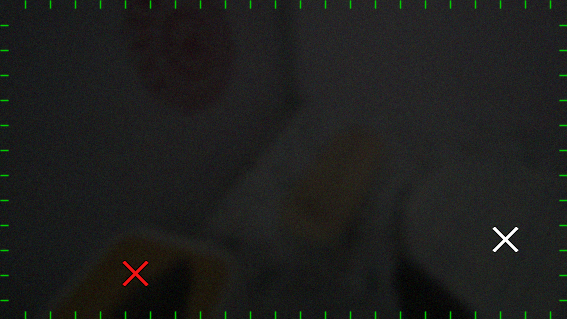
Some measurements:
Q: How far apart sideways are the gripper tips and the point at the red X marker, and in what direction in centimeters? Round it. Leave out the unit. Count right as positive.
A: -12
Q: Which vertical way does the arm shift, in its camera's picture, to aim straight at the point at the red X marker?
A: down
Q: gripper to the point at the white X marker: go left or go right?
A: right
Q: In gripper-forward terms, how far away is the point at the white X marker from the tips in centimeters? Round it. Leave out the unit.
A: 9
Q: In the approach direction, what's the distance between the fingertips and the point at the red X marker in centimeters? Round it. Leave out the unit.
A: 5
